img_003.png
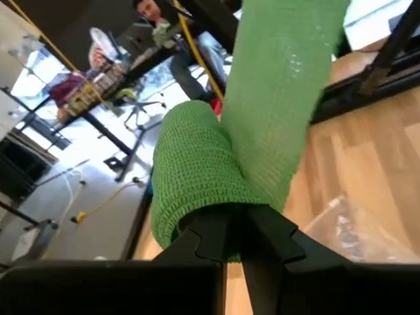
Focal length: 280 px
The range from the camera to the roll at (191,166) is 10.3cm.
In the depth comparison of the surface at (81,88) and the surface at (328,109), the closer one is the surface at (328,109).
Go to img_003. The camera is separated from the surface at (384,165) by 40.6cm.
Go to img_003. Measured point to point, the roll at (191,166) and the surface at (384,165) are 39.6cm apart.
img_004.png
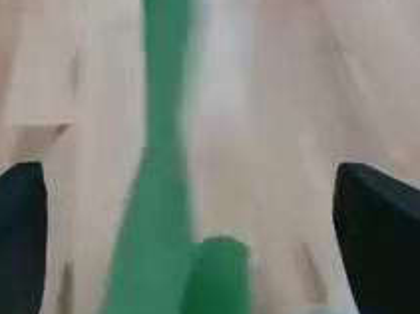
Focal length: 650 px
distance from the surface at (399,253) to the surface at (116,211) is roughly 24.9cm
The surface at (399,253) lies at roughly 9.0cm from the camera.
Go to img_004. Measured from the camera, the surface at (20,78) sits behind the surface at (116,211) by 6.9cm.
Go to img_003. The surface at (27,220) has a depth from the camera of 332.8cm.
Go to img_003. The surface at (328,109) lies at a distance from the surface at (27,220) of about 381.0cm.
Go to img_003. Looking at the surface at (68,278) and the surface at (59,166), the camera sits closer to the surface at (68,278).
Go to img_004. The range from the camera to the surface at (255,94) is 39.4cm.
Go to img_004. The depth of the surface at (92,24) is 43.8cm.
